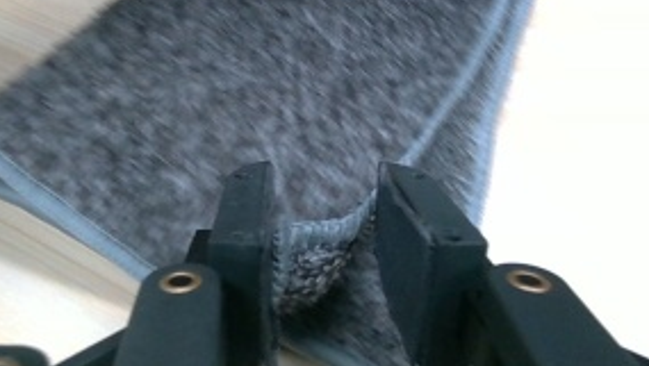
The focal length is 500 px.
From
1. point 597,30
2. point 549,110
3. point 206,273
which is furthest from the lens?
point 597,30

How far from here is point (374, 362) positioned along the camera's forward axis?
9.9 centimetres

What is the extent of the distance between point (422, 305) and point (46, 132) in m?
0.115

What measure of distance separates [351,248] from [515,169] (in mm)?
69

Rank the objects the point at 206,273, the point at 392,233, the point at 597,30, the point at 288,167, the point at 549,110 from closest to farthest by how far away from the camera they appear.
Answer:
the point at 206,273
the point at 392,233
the point at 288,167
the point at 549,110
the point at 597,30

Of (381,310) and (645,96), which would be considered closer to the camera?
(381,310)

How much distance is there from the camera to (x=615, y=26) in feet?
0.662

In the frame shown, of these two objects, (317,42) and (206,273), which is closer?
(206,273)

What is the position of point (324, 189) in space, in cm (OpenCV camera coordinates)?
(0.0, 0.2, 13.2)

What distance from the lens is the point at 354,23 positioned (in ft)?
0.590

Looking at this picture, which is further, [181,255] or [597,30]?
[597,30]

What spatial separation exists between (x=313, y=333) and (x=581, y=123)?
123 millimetres

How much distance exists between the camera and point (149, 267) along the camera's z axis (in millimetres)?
108

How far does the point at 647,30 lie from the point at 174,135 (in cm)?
18.6

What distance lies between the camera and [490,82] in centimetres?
17.4

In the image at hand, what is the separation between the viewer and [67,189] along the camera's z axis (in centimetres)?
12.1

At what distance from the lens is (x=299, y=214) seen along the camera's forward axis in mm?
125

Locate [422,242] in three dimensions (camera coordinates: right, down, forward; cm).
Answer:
(1.5, 0.9, 7.8)

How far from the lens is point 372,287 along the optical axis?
4.29 inches

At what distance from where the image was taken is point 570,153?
16.4 cm

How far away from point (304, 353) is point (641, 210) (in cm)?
11.4

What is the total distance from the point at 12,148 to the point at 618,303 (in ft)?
0.548

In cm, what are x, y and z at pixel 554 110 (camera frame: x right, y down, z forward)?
(7.7, -2.5, 17.3)
